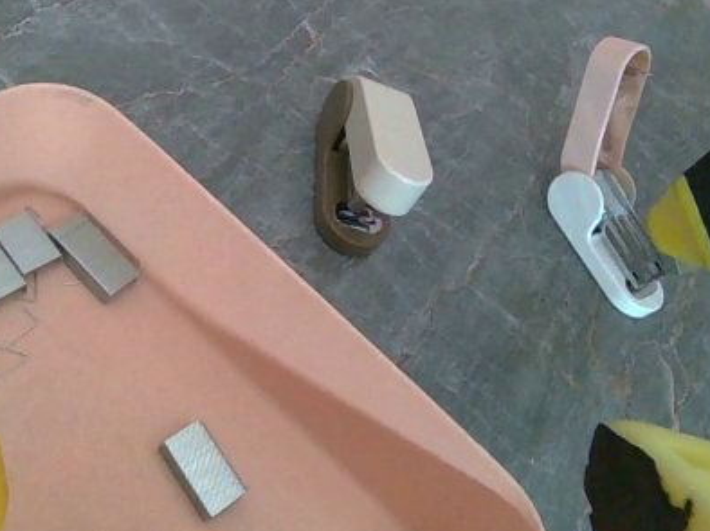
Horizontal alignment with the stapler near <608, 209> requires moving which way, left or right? Right.
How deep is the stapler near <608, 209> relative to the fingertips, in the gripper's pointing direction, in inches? 7.7 in.
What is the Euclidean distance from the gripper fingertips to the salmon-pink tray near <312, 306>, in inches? 3.5 in.
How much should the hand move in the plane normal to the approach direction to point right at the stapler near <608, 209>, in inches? Right 5.1 in and down 2.3 in.
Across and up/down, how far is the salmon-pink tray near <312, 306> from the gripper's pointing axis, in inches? Right 0.2 in and down 1.2 in.
